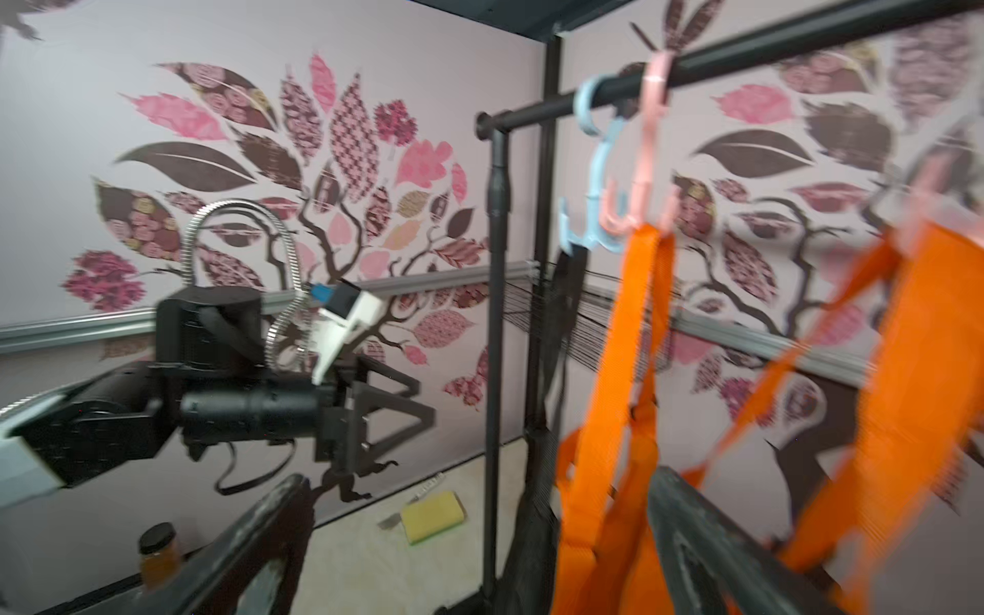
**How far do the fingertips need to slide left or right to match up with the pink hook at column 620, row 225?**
Roughly 4.1 in to the right for the pink hook at column 620, row 225.

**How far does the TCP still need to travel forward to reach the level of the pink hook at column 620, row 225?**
Around 7.6 in forward.

